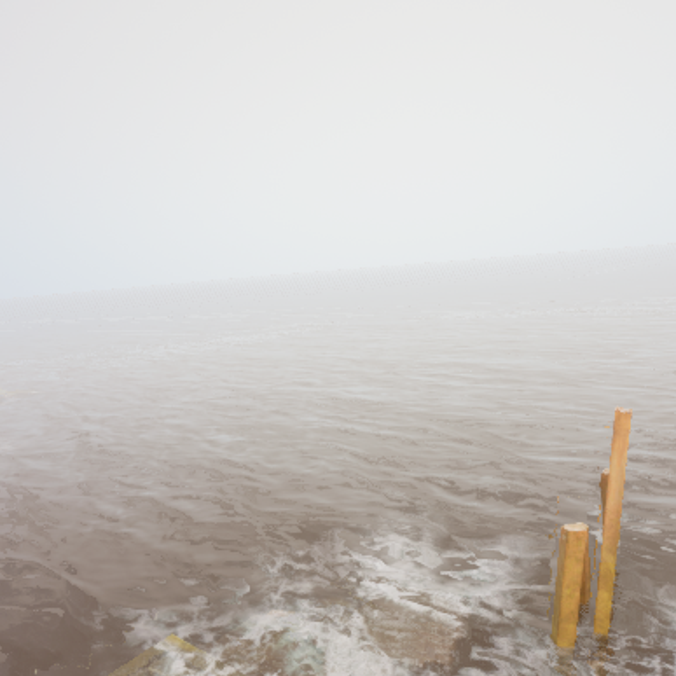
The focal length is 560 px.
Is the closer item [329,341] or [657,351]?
[657,351]

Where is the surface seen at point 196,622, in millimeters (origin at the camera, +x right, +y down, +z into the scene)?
(-3979, 8023, 14665)

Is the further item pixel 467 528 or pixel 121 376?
pixel 121 376

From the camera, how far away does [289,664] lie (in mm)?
11930

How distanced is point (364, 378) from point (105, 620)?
34.0m

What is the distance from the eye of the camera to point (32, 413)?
4330cm

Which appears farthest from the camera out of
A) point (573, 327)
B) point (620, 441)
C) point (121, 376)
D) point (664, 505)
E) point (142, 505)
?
point (573, 327)

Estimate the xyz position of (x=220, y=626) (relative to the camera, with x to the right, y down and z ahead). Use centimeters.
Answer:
(-324, 799, 1444)

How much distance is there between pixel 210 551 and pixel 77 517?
739 centimetres

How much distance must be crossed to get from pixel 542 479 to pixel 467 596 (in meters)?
9.80

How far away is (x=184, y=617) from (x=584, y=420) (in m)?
24.5

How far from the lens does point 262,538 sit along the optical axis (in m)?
19.4

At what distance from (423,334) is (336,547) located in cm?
5609

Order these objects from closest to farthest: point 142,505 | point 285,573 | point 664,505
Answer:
point 285,573, point 664,505, point 142,505

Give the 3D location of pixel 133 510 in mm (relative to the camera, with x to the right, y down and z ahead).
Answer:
(-8707, 7433, 22697)

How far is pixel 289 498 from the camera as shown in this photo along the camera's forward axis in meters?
22.9

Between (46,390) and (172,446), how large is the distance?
28.4 m

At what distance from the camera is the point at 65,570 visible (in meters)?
18.0

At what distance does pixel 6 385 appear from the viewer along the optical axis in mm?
57936

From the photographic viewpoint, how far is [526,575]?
16.1 meters

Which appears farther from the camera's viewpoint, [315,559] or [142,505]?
[142,505]

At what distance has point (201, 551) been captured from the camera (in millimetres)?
18805

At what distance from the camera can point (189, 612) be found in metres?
15.2
